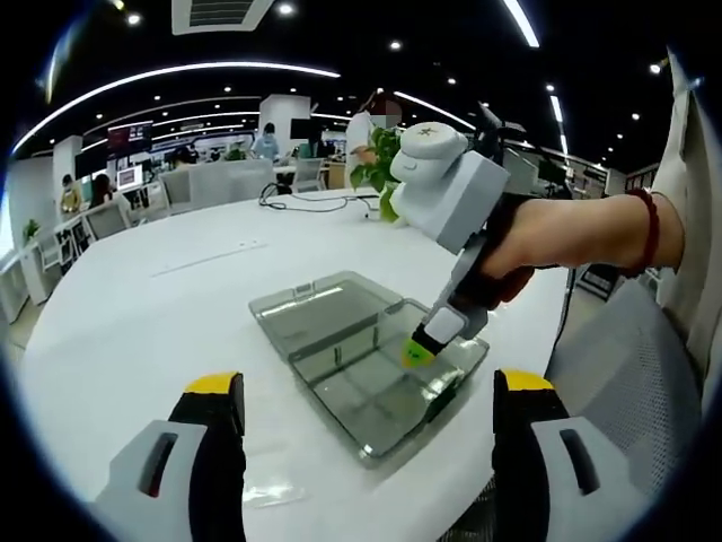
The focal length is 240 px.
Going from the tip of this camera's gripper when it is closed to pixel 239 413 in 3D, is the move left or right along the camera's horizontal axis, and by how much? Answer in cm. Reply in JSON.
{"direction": "left", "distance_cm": 5.8}

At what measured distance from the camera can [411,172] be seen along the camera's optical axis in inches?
5.11

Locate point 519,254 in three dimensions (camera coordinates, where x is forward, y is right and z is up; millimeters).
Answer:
(124, 94, 9)

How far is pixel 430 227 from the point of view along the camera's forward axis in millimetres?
141

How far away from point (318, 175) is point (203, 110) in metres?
4.438

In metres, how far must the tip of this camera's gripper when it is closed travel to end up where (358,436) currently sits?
0.098

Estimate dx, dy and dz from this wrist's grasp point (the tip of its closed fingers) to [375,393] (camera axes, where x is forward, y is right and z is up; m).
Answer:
(0.093, 0.005, -0.062)

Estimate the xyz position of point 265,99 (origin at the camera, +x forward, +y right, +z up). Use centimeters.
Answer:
(423.5, -241.4, 405.5)

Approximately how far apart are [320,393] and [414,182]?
199 millimetres

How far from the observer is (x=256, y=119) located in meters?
4.785

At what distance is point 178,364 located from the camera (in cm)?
19.7

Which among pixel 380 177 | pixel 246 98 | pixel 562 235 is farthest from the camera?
pixel 246 98

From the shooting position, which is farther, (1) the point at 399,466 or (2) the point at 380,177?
(2) the point at 380,177

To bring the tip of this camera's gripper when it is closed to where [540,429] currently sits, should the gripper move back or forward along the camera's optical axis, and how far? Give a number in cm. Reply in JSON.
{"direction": "back", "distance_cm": 6.5}

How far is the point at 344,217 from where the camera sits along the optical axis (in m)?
0.758

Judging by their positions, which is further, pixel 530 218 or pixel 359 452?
pixel 359 452

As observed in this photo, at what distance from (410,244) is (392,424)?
0.456 meters

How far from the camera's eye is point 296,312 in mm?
276

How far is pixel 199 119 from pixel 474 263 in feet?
23.007

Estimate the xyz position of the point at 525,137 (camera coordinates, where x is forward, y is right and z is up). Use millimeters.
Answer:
(3993, 3708, 3094)

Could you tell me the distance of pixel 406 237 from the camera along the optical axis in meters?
0.625

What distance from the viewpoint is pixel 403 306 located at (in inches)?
11.08

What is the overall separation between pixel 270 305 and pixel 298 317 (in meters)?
0.046

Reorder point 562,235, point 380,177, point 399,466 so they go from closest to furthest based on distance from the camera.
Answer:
point 562,235, point 399,466, point 380,177

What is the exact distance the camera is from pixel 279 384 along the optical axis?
20.8cm

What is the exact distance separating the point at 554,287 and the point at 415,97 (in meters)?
5.637
